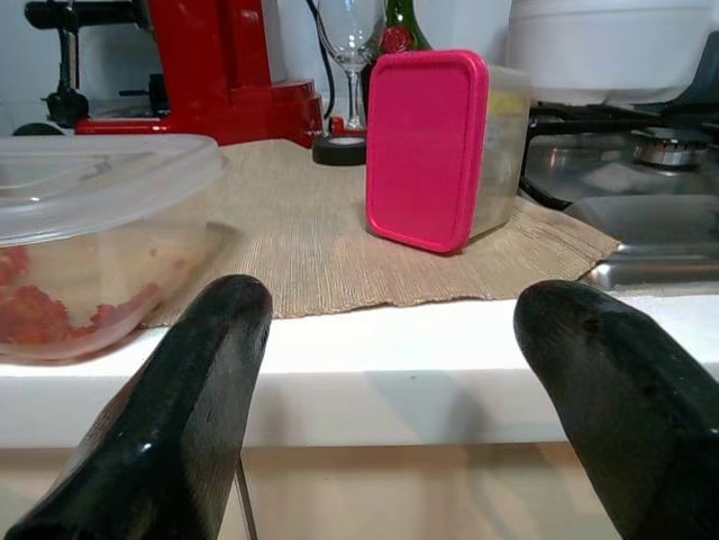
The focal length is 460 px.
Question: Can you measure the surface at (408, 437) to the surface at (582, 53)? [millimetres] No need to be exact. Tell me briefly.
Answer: My estimate is 432 mm.

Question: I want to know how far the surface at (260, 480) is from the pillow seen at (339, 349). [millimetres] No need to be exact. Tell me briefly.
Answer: I can't see the pillow here.

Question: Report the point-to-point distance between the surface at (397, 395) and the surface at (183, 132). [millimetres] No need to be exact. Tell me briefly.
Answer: Estimated: 423 mm.

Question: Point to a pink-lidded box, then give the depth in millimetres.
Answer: (434, 145), 216 mm

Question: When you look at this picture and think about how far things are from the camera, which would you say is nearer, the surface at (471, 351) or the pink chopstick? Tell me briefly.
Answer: I can't find the pink chopstick in this picture.

